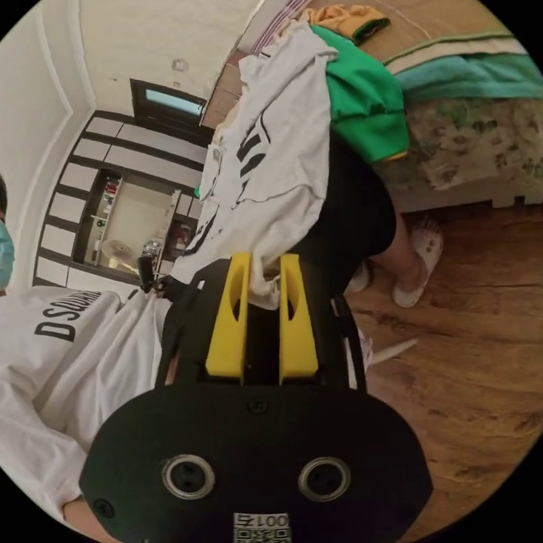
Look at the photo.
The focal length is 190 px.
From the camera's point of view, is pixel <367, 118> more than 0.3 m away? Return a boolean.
False
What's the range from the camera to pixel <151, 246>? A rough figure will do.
3.0 m.
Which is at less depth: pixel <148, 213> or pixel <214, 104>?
Pixel <214, 104>.
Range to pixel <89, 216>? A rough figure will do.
2.3 m.
